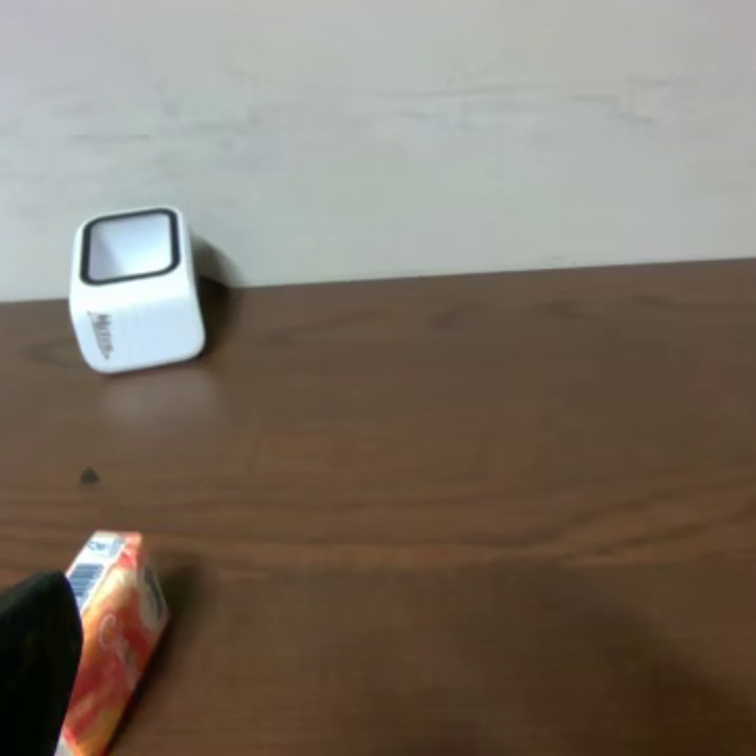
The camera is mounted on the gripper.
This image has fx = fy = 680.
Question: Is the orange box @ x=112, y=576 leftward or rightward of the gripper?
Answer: Left

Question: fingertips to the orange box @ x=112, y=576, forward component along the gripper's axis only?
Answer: Approximately 12.9 centimetres

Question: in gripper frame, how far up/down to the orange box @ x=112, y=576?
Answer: Down: 10.4 centimetres

